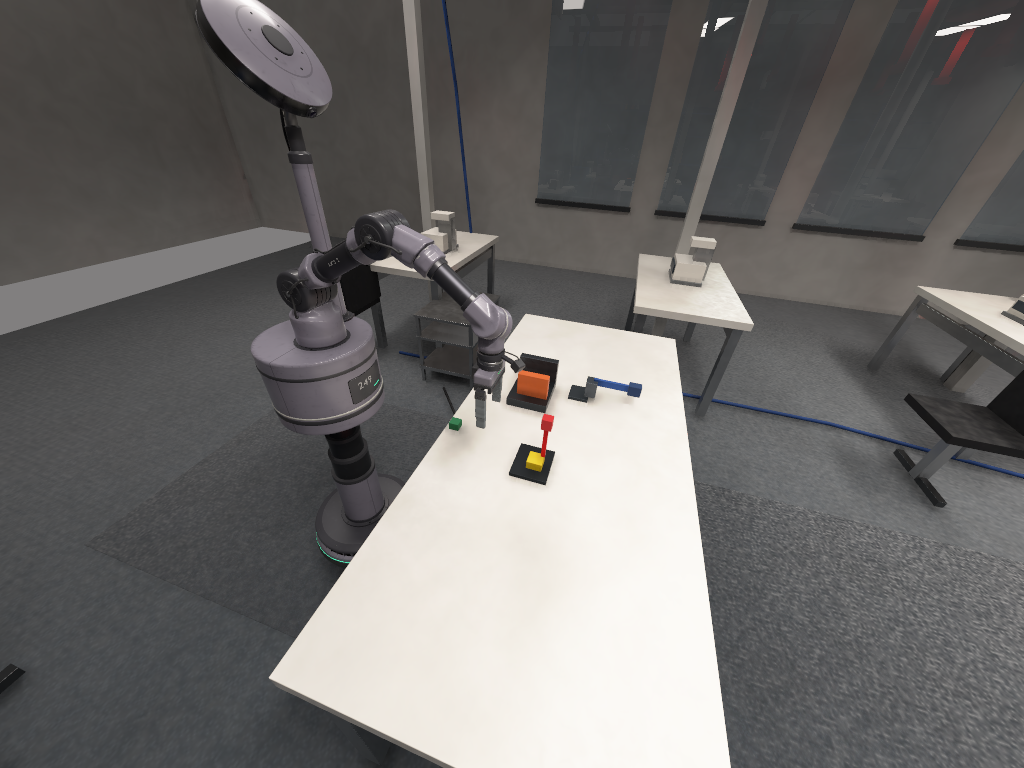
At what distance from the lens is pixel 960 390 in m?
3.111

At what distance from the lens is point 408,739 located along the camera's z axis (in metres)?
0.640

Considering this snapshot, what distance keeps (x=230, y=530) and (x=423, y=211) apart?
316.5 cm

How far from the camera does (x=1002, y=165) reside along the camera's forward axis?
11.841ft

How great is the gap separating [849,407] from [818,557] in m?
1.706

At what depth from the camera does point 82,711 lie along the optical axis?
48.04 inches

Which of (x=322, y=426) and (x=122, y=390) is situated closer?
(x=322, y=426)

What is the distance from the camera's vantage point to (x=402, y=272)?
2.727 m

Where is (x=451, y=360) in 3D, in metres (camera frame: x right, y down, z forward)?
(-0.482, -0.187, 2.883)

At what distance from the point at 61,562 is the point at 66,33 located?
614.5 cm

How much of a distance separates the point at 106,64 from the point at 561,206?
19.215 ft

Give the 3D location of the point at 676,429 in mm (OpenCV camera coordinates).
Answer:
(618, 171, 1358)

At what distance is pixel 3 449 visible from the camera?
6.977 ft

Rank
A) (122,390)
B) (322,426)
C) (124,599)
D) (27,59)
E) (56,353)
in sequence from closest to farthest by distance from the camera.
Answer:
(322,426) < (124,599) < (122,390) < (56,353) < (27,59)

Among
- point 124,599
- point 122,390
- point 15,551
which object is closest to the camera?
point 124,599

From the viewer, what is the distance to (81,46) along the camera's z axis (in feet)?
13.800

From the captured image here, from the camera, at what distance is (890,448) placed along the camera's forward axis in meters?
2.489

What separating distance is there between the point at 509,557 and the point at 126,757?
1.429m

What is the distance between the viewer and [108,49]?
4414 mm

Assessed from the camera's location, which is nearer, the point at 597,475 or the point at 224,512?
the point at 597,475

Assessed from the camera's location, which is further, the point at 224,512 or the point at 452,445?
the point at 224,512

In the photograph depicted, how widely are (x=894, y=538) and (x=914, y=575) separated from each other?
20.9cm

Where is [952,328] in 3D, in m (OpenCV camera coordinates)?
(3.196, -0.403, 2.625)
